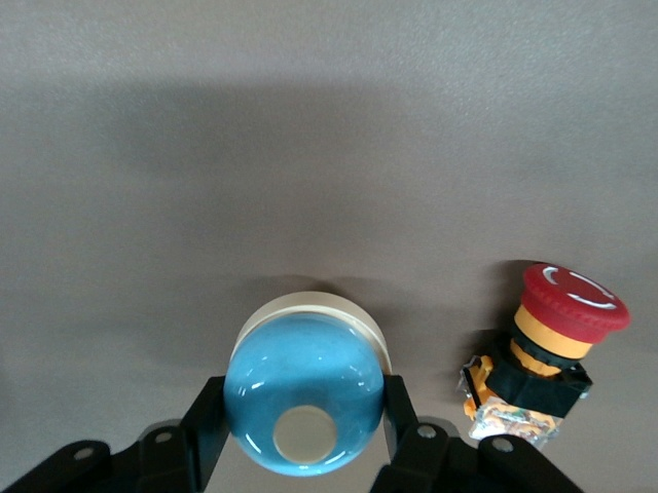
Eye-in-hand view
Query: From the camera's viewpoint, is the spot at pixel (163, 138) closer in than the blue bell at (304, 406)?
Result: No
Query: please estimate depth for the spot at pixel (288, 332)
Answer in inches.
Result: About 5.2 inches
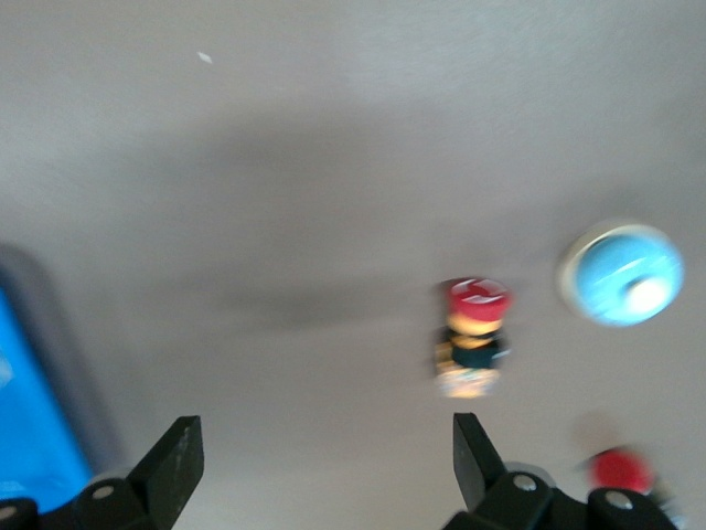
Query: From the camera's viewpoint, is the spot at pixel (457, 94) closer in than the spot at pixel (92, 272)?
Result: Yes
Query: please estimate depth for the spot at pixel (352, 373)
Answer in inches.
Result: About 12.6 inches
